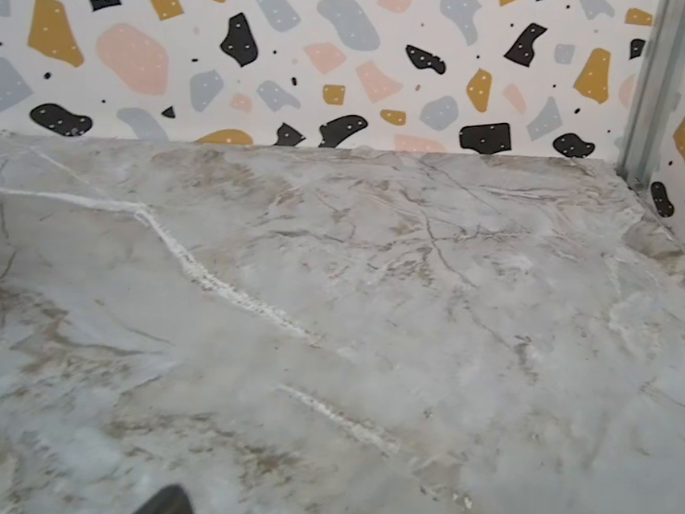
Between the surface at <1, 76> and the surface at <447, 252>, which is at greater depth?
The surface at <1, 76>.
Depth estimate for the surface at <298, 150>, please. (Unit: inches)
20.3 in.
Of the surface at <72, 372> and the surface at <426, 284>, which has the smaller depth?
The surface at <72, 372>.
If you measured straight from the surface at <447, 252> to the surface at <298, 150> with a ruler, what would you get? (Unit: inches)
7.7 in.
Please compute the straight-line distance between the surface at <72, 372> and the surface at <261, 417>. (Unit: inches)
3.8 in.
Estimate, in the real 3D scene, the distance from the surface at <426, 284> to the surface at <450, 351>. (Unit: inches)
2.3 in.
